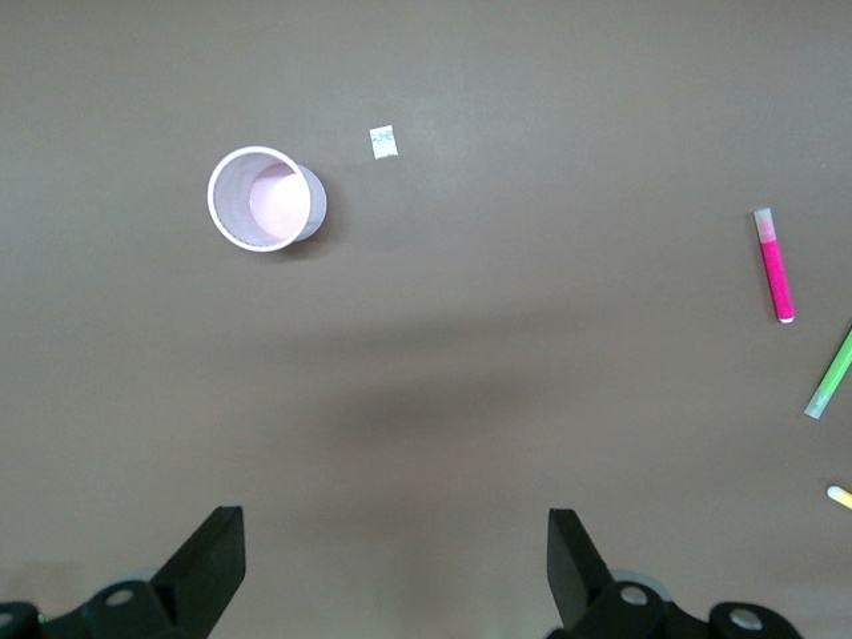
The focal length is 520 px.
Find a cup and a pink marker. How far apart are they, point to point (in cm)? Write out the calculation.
Cup: pixel (264, 199), depth: about 54.0 cm
Pink marker: pixel (782, 300), depth: about 56.8 cm
Offset across the image: about 57.5 cm
Depth offset = 56.8 - 54.0 = 2.8 cm
Total distance = sqrt(offset across the image^2 + depth offset^2) = sqrt(57.5^2 + 2.8^2) = 57.6 cm
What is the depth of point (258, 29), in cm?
51.0
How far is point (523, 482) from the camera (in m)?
0.618
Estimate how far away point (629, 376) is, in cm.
59.2
